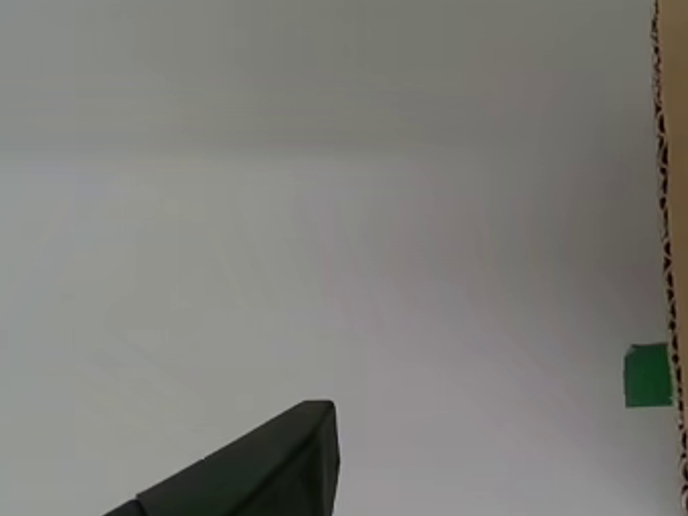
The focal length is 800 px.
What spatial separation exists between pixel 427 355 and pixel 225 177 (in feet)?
0.370

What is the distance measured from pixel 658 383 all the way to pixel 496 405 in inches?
2.61

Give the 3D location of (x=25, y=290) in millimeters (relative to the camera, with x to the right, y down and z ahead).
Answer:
(-128, 14, 348)

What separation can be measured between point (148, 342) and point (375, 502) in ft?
0.368

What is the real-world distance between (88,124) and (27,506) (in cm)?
15.8

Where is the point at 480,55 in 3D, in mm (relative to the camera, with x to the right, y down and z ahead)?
(59, -86, 340)

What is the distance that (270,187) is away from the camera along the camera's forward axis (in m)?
0.342

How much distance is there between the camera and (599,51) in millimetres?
332

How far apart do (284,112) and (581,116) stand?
126 mm

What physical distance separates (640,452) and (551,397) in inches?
1.64

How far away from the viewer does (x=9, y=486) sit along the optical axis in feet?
1.094

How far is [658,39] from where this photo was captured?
158 millimetres

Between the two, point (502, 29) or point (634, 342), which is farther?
point (502, 29)

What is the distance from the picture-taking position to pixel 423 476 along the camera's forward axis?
12.21 inches

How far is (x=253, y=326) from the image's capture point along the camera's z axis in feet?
1.089

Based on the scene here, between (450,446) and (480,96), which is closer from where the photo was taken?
(450,446)

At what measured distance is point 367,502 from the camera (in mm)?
312

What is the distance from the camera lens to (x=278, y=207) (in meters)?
0.340

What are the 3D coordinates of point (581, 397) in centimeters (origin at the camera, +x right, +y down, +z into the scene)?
(9.5, 5.6, 30.6)

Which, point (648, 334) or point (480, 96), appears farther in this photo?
point (480, 96)

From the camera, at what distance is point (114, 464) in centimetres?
32.9
